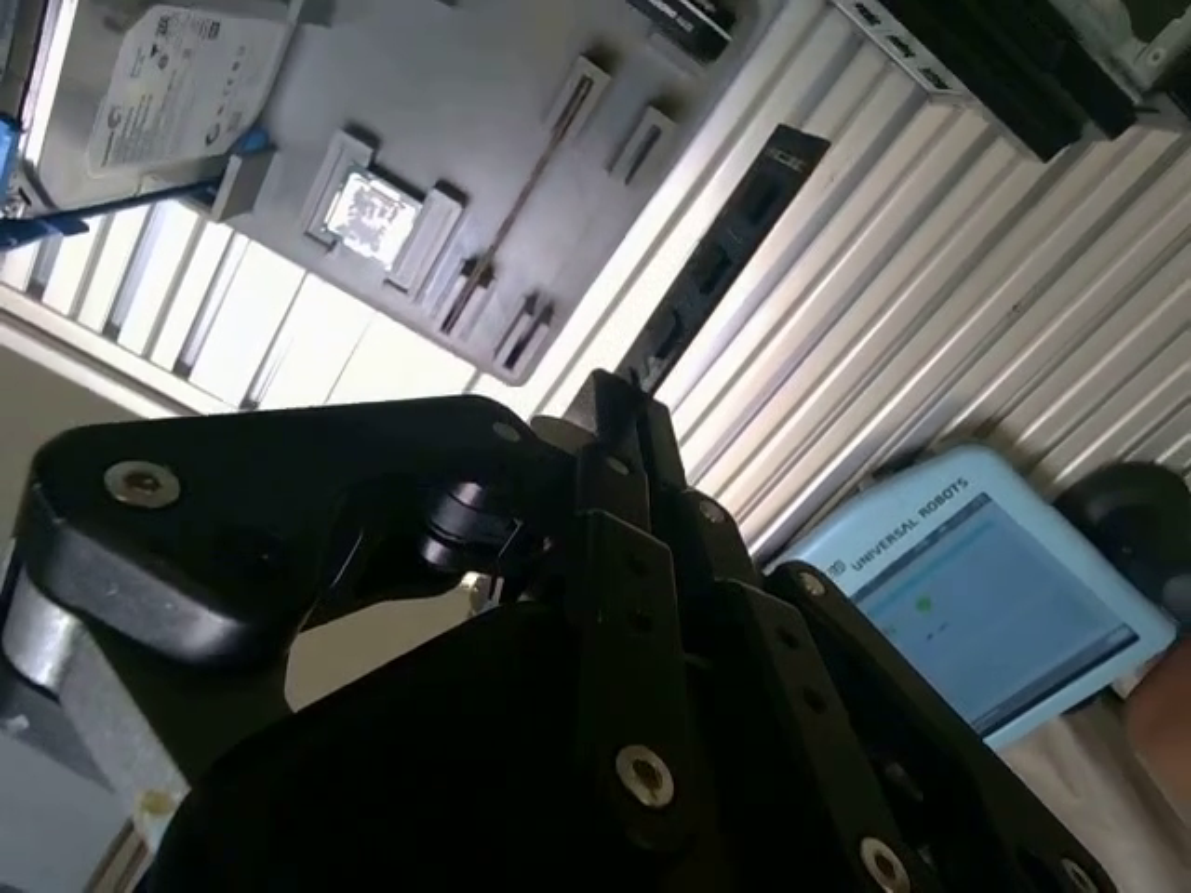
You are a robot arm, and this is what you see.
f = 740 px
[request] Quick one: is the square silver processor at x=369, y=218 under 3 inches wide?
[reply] yes
